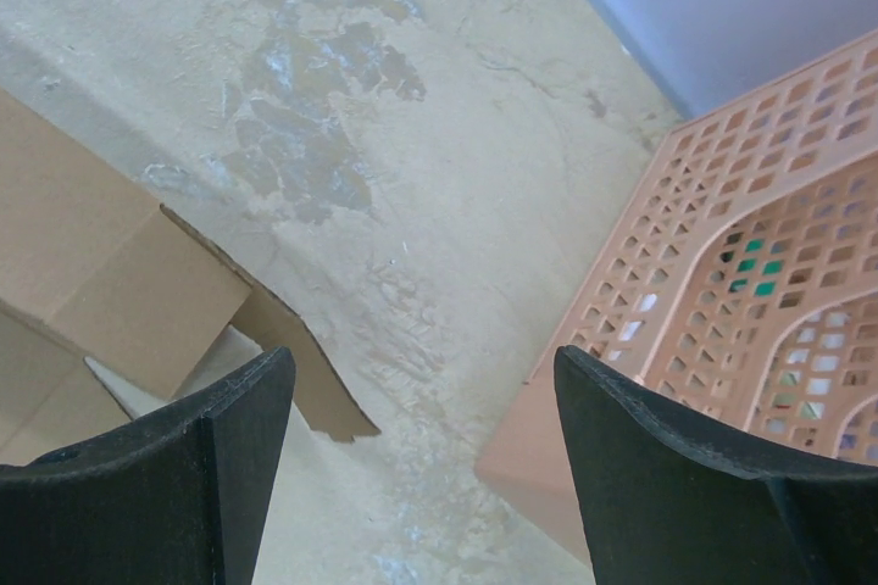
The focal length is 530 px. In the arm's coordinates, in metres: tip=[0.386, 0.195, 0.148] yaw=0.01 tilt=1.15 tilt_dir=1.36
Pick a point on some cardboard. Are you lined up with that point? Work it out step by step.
Cardboard: at (61, 273)
Spot straight below the gripper: (306, 379)
Gap right in the image ≈ -0.094 m
Gap up in the image ≈ 0.022 m
Image right, in the arm's axes = (cos(yaw), sin(yaw)) = (cos(0.01), sin(0.01)) = (1.000, 0.010)
Image up, in the arm's axes = (-sin(yaw), cos(yaw)) = (-0.010, 1.000)
Move = gap right * image right + gap up * image up = -0.094 * (1.000, 0.010) + 0.022 * (-0.010, 1.000) = (-0.094, 0.021) m
New position = tip + move = (0.386, 0.195) + (-0.094, 0.021) = (0.292, 0.216) m
Length of the move = sqrt((-0.094)^2 + 0.021^2) = 0.096 m
Lined up (within 0.02 m)? 0.096 >= 0.02, so no
